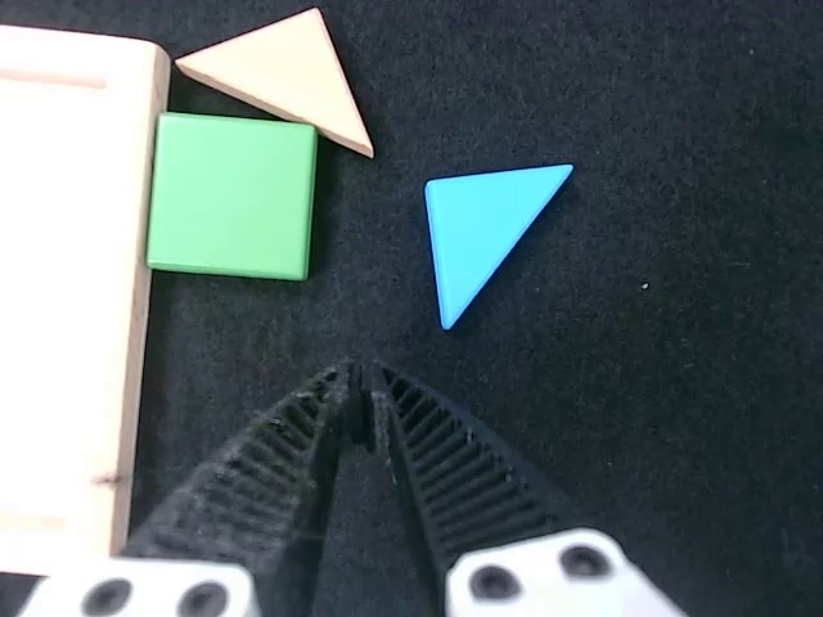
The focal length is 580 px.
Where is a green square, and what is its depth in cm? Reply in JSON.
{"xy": [233, 196], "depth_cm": 13.5}
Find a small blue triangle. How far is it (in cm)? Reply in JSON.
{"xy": [481, 212], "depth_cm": 13.5}
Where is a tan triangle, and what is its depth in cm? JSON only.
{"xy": [280, 67], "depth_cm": 13.7}
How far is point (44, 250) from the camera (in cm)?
13.9
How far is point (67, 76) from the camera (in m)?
0.137
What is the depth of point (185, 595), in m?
0.071
